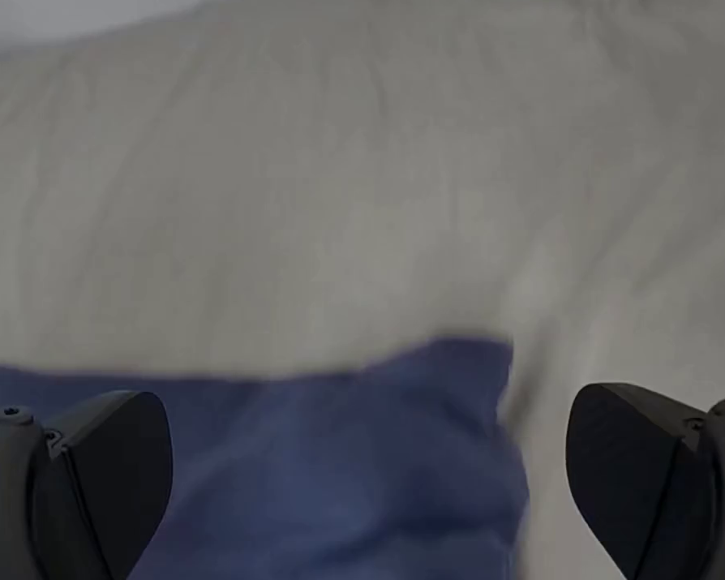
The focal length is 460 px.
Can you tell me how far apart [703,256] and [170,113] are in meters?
0.612

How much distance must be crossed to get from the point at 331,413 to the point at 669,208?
31.5 cm

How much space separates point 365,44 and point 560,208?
0.386 metres

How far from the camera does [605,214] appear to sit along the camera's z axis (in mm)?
345

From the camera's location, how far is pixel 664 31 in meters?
0.482

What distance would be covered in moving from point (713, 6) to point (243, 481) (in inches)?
33.30

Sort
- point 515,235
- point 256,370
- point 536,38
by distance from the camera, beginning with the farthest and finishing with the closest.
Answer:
point 536,38
point 515,235
point 256,370

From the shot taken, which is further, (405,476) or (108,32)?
(108,32)

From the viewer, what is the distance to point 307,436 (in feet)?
0.948

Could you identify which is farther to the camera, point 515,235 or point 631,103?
point 631,103

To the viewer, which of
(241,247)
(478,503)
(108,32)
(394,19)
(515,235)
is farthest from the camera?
(108,32)

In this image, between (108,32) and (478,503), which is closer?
(478,503)

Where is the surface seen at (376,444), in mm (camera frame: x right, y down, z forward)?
(8, 95, 278)

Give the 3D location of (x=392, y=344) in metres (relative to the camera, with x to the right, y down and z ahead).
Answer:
(0.020, 0.038, 0.323)

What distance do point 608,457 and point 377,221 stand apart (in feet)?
1.024

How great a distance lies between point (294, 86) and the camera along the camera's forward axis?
1.745 ft

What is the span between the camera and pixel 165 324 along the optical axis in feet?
1.163

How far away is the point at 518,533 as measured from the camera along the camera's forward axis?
0.792 ft

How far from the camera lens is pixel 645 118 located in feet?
1.292

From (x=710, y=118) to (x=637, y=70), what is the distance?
115mm

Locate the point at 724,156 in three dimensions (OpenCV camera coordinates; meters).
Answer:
(0.354, -0.108, 0.344)

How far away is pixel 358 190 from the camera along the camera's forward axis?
408mm

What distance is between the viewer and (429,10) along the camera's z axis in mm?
618
